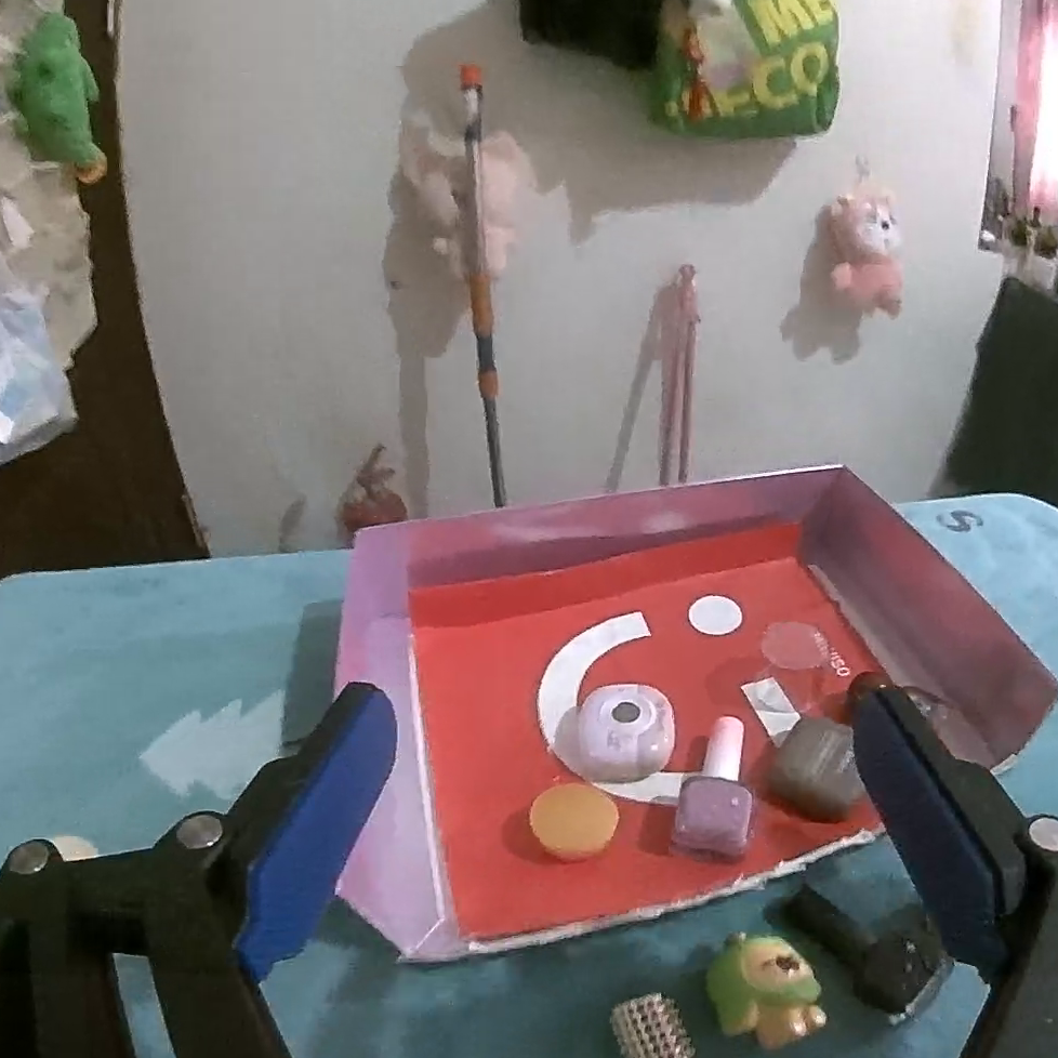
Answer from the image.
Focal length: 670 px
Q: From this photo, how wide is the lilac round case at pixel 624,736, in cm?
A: 4.5 cm
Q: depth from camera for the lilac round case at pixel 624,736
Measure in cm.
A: 29.5 cm
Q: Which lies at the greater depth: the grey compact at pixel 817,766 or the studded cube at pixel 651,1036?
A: The grey compact
